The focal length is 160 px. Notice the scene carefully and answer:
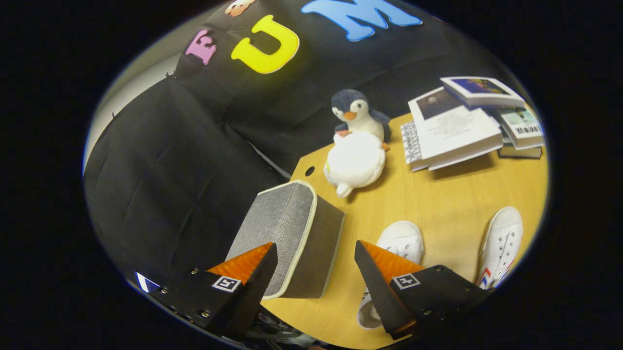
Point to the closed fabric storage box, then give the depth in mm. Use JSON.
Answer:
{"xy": [291, 233], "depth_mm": 240}

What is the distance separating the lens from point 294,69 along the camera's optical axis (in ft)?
1.584

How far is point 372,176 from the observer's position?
34.8 centimetres

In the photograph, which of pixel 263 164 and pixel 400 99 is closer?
pixel 400 99

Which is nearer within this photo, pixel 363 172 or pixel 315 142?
pixel 363 172

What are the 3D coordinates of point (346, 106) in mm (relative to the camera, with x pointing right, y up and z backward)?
(76, 218, -357)

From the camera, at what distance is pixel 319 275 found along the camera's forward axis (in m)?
0.273

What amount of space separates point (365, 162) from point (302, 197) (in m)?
0.167

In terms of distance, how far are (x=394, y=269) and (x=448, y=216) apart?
8.72 inches

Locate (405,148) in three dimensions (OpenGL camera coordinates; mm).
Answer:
(215, 92, -338)

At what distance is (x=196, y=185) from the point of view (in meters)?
0.772

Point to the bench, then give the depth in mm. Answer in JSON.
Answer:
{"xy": [438, 204], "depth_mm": 239}

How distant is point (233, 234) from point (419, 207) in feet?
3.286

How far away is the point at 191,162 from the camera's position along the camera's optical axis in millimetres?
764

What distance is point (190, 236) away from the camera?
660 mm

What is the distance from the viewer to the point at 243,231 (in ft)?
1.075

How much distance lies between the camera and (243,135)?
0.988m

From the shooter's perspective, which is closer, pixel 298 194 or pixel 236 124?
pixel 298 194

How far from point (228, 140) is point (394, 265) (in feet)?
3.757
